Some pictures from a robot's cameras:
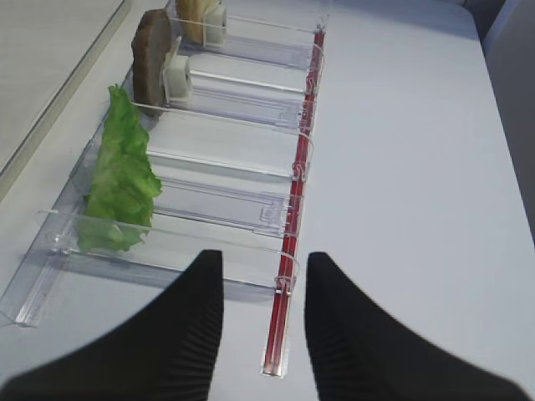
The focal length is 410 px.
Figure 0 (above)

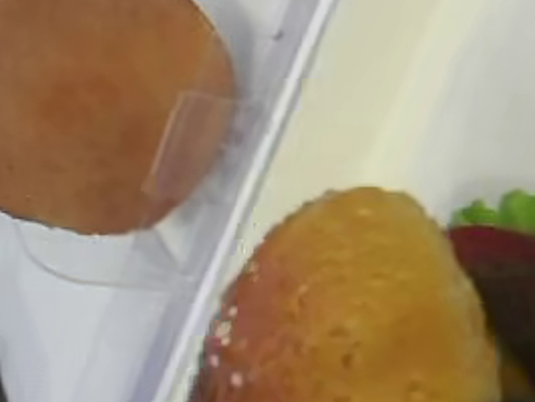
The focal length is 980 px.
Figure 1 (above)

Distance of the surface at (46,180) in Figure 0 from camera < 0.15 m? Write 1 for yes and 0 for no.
0
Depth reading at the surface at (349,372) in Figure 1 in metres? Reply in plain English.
It's 0.112 m away.
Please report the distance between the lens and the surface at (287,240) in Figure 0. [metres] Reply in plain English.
The camera is 0.323 m from the surface at (287,240) in Figure 0.
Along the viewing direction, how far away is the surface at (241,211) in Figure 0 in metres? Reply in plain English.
Close to 0.336 m.
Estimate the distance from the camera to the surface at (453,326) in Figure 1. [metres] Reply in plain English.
The depth is 0.116 m.
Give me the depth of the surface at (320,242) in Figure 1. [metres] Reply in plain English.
About 0.125 m.
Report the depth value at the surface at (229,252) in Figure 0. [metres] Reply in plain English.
It's roughly 0.313 m from the lens.
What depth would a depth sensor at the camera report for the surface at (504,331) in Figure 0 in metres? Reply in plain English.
0.296 m from the camera.
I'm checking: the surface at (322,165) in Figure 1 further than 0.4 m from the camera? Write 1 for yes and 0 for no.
0
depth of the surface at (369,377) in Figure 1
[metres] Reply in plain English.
Approximately 0.111 m.
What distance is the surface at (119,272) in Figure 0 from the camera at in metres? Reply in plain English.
It's about 0.296 m away.
